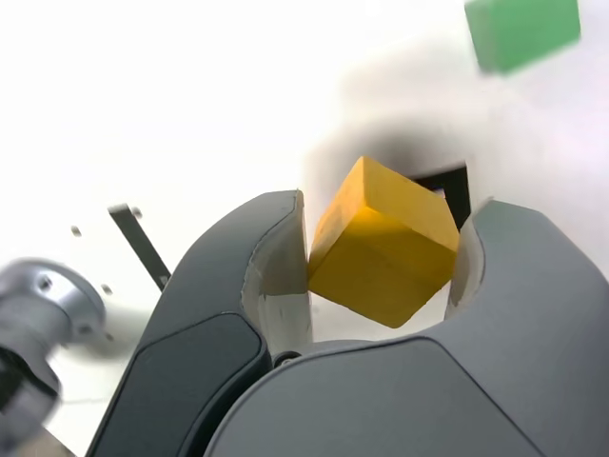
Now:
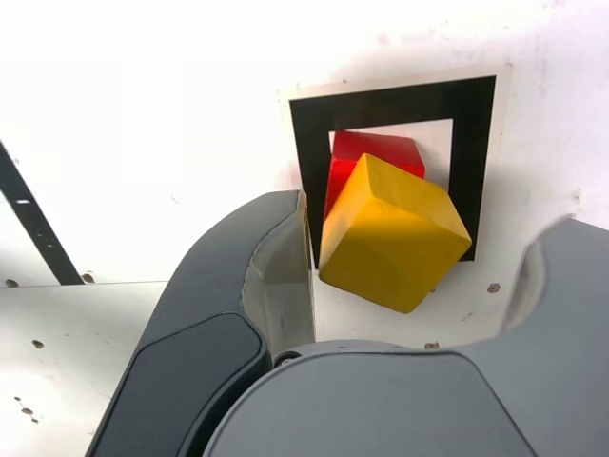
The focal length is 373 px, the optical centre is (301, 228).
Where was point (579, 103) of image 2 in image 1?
[522, 172]
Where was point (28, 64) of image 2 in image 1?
[173, 200]
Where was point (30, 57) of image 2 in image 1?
[175, 196]
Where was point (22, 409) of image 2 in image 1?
hidden
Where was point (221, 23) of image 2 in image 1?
[293, 161]
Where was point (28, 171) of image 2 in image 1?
[169, 261]
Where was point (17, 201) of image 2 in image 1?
[161, 281]
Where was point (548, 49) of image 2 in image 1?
[495, 146]
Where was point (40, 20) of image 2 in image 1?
[182, 175]
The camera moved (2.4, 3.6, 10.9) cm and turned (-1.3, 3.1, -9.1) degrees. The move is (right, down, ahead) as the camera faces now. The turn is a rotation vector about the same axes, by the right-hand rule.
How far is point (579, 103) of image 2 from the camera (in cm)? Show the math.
Match in image 1: (522, 172)
Lens distortion: small
Corrected for the turn = (522, 172) rotated by (1.3, -3.1, 9.1) degrees = (503, 198)
Disparity in y = 198 − 103 = 95 px
Pixels from centre = 198 − 228 = -30 px
Depth = (focal length × move down − pixels from centre × move ahead) ÷ disparity = (373 × 3.6 − (-30) × 10.9) ÷ 95 = (1342.8 − (-327)) ÷ 95 = 1669.8 ÷ 95 = 17.6 cm
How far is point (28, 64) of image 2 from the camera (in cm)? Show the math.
Match in image 1: (173, 200)
Lens distortion: small
Corrected for the turn = (173, 200) rotated by (1.3, -3.1, 9.1) degrees = (157, 169)
Disparity in x = 157 − 28 = 129 px
Pixels from centre = 157 − 301 = -144 px
Depth = (focal length × move right − pixels from centre × move ahead) ÷ disparity = (373 × 2.4 − (-144) × 10.9) ÷ 129 = (895.2 − (-1569.6)) ÷ 129 = 2464.8 ÷ 129 = 19.1 cm
